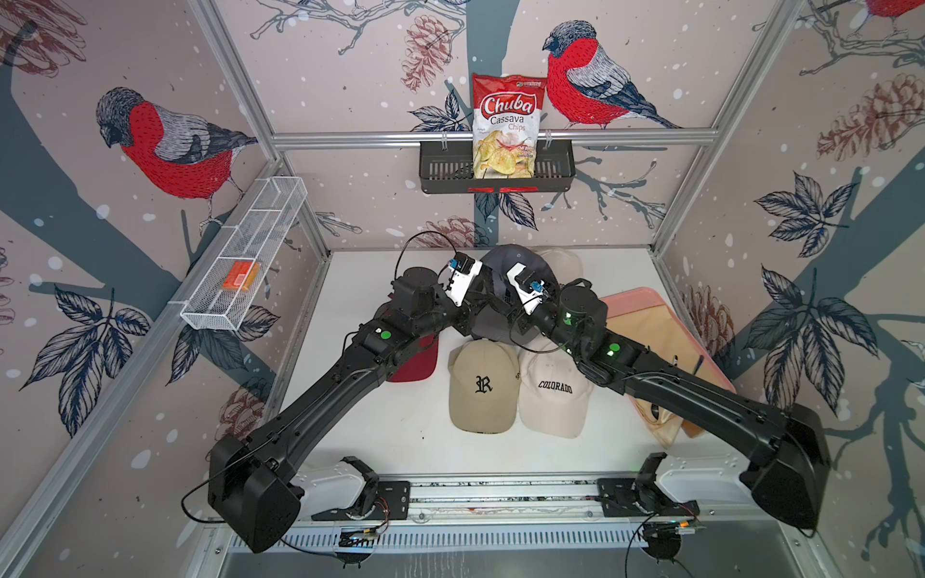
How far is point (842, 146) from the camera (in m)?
0.64
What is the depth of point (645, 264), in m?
1.20
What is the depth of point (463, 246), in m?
1.27
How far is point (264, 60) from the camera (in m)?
0.82
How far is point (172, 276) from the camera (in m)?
0.67
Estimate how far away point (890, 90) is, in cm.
57.0
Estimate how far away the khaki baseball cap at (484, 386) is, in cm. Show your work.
Endpoints: (448, 386), (519, 386)
True size ≈ 17.8 cm
Apparent size = 519 − 448 = 71 px
Focal length ≈ 350 px
Depth = focal length × true size / apparent size = 350 × 17.8 / 71 = 87.7 cm
